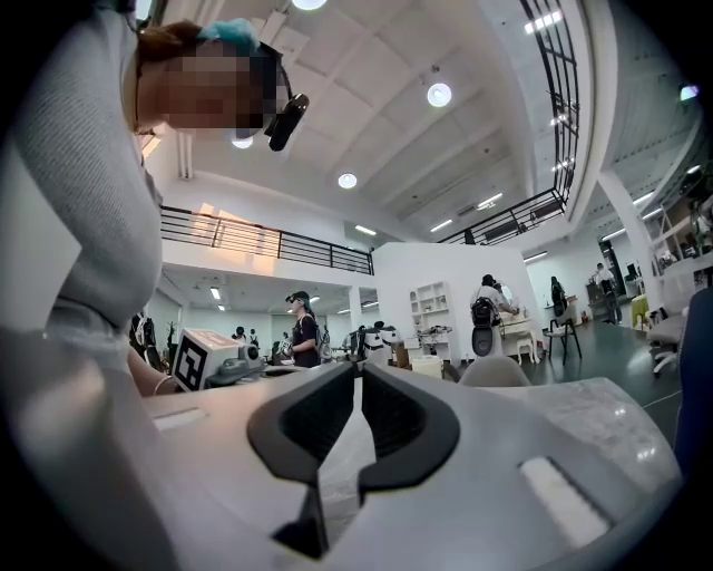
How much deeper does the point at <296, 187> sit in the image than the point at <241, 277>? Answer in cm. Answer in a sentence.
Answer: The gap is 102 centimeters.
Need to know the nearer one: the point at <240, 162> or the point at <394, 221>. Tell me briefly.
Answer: Closer: the point at <240, 162>
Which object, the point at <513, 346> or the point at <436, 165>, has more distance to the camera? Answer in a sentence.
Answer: The point at <436, 165> is farther.
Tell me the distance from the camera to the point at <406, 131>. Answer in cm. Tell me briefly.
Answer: Maybe 379 centimeters.
